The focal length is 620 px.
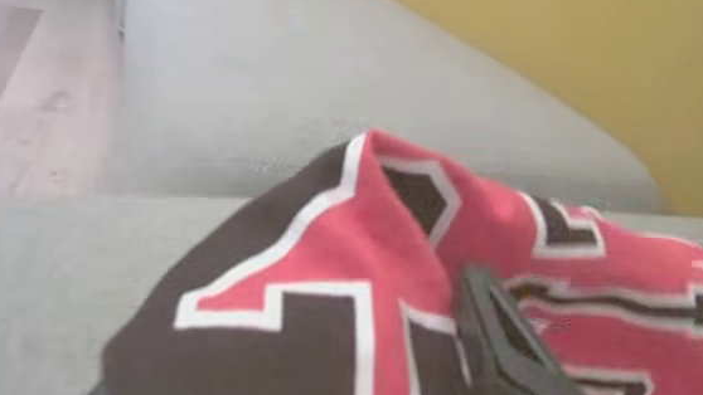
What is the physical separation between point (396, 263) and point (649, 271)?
7.8 centimetres

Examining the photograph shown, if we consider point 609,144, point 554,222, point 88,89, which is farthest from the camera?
point 88,89

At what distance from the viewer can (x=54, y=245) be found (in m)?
0.270

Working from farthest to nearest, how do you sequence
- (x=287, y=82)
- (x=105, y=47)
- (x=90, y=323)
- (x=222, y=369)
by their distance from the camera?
(x=105, y=47), (x=287, y=82), (x=90, y=323), (x=222, y=369)

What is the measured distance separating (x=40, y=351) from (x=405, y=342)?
168 millimetres

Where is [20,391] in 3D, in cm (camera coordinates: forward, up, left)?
(18.9, -6.2, 10.5)

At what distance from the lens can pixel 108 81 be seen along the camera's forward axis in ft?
5.140

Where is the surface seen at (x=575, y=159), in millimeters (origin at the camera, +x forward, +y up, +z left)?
(658, 39, -234)

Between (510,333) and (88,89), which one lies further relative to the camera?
(88,89)

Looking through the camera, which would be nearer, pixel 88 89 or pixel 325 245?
pixel 325 245

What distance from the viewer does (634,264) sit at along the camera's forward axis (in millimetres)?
141

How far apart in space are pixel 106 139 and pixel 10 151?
7.49 inches

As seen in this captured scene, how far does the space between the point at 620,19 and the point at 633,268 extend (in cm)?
80.1

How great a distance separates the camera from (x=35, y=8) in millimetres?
2053

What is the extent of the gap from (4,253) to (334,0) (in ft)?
2.925

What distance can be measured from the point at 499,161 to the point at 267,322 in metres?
0.555

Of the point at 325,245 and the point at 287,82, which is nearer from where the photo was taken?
the point at 325,245

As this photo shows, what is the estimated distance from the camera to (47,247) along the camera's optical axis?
0.266 metres

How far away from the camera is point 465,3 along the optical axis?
122.1 centimetres

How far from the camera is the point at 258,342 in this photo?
0.081 m

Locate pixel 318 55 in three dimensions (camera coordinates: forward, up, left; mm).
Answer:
(727, 163, 38)

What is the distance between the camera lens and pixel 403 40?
2.930 feet

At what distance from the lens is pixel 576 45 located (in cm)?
91.7
